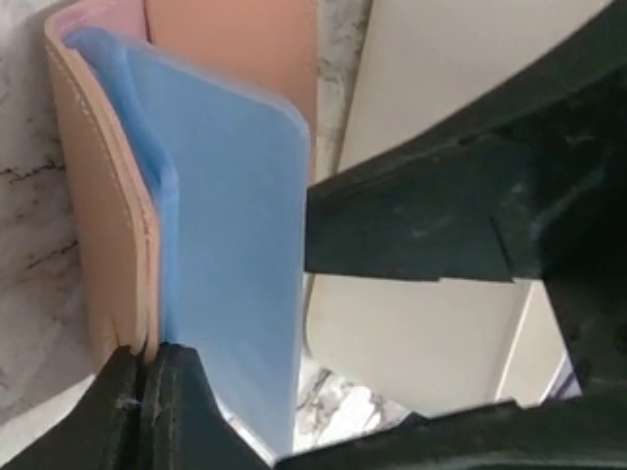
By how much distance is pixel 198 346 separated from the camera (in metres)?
0.151

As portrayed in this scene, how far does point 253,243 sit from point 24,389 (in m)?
0.084

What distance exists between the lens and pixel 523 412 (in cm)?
14.2

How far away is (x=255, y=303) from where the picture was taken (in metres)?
0.167

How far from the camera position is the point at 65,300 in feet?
0.686

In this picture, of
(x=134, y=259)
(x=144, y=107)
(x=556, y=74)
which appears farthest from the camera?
(x=556, y=74)

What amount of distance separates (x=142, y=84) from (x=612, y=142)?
0.321 feet

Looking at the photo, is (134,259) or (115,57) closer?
(134,259)

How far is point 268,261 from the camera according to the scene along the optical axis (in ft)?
0.556

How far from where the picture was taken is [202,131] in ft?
0.494

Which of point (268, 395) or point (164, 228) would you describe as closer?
point (164, 228)

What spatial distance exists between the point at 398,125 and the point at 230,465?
21.6 cm

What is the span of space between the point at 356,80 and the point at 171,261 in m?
0.184

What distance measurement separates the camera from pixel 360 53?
305 mm

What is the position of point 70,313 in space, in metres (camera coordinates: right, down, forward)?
(-0.063, 0.020, 0.213)

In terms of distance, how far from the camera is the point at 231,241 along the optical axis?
0.156m

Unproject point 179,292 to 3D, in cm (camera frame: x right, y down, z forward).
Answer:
(-2.3, 1.0, 14.2)

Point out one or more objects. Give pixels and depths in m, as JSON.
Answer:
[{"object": "blue sleeves", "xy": [224, 208], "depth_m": 0.153}]
